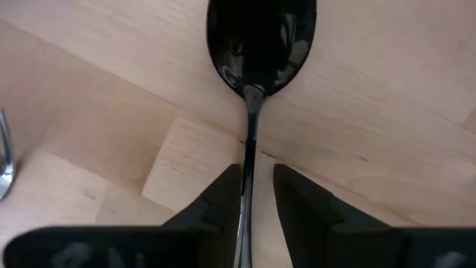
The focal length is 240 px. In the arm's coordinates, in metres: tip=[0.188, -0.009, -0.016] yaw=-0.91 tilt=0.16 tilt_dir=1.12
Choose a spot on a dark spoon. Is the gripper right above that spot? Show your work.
Dark spoon: at (260, 45)
Going straight down, the gripper lands at: (261, 176)
Offset right in the picture ≈ -0.003 m
Offset up in the picture ≈ 0.055 m
Picture right, in the arm's axes = (cos(yaw), sin(yaw)) = (cos(-0.91), sin(-0.91)) = (0.614, -0.790)
Picture up, in the arm's axes = (-sin(yaw), cos(yaw)) = (0.790, 0.614)
Move = offset right · picture right + offset up · picture up = -0.003 · (0.614, -0.790) + 0.055 · (0.790, 0.614) = (0.042, 0.036) m
Target = tip + move = (0.188, -0.009) + (0.042, 0.036) = (0.230, 0.027) m
Distance to move = √(0.042² + 0.036²) = 0.055 m
Lined up (within 0.02 m)? 0.055 ≥ 0.02, so no
